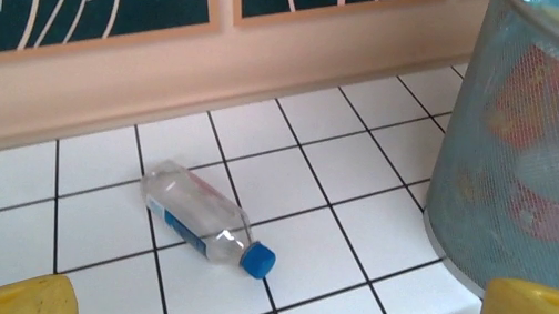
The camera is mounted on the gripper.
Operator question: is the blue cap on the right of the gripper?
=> no
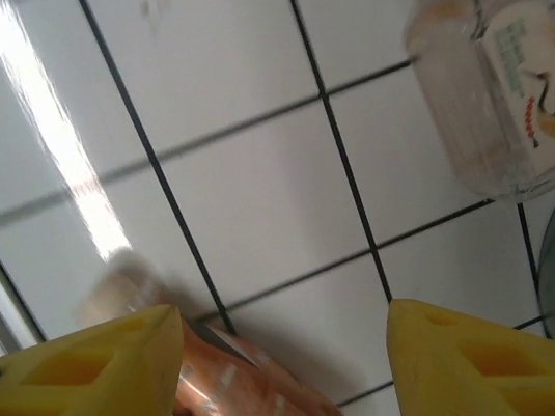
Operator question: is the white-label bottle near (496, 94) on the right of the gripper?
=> yes
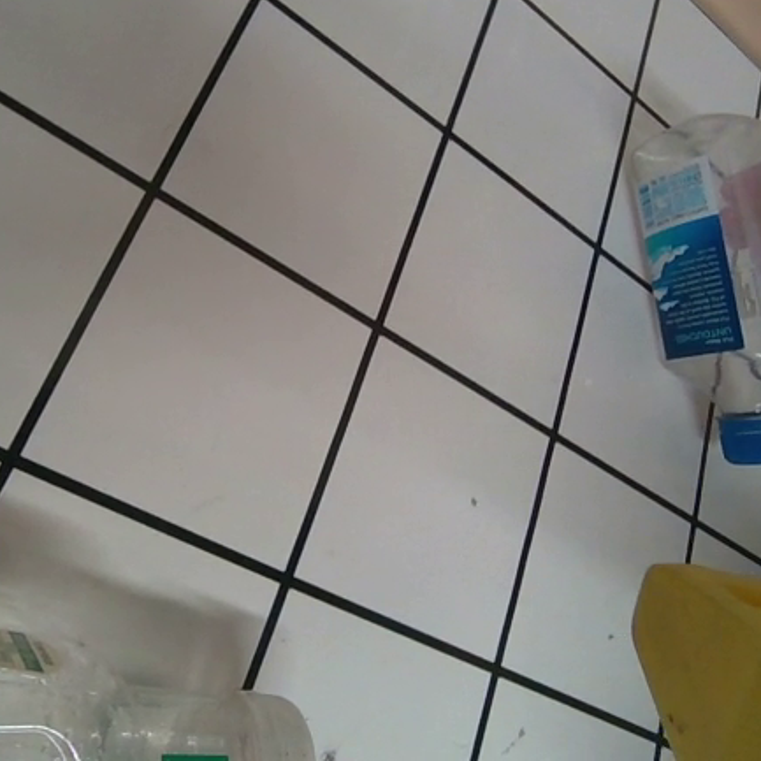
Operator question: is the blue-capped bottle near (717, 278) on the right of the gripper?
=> yes
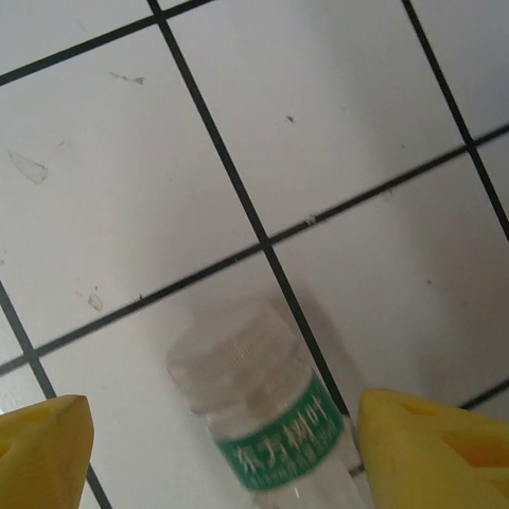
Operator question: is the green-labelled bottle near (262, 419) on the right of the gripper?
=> yes
